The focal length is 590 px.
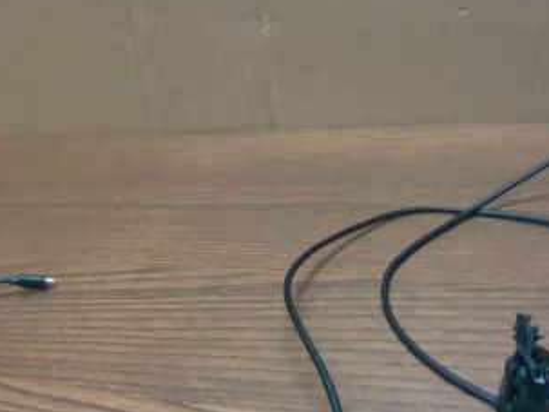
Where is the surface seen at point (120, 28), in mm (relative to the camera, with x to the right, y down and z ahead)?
(-173, -199, 633)

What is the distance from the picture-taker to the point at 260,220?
1.611 ft

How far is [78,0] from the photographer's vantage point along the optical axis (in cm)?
62.8

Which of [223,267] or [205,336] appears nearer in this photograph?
[205,336]

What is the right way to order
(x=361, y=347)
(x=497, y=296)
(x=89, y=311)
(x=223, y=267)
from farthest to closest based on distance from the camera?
(x=223, y=267), (x=89, y=311), (x=497, y=296), (x=361, y=347)

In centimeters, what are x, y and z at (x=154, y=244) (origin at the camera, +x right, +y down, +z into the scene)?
(-9.8, 3.1, 47.8)

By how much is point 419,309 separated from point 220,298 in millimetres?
130

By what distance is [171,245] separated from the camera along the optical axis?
1.551ft

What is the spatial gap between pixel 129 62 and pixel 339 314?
0.41m

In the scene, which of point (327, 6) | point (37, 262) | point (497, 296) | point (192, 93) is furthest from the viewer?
point (192, 93)

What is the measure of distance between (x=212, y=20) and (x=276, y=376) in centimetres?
40.0

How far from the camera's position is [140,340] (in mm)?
381

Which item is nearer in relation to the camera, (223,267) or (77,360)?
(77,360)

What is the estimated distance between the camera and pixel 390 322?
1.225 ft

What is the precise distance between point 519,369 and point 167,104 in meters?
0.61

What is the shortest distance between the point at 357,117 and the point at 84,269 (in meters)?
0.33

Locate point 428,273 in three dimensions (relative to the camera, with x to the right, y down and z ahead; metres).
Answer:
(0.102, 0.044, 0.410)

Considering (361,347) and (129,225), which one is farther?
(129,225)

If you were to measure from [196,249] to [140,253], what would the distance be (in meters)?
0.05

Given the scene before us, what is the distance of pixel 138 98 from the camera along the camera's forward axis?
673mm

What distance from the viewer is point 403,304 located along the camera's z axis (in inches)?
15.27

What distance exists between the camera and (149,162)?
618mm

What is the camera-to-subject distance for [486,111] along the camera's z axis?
1.963 ft
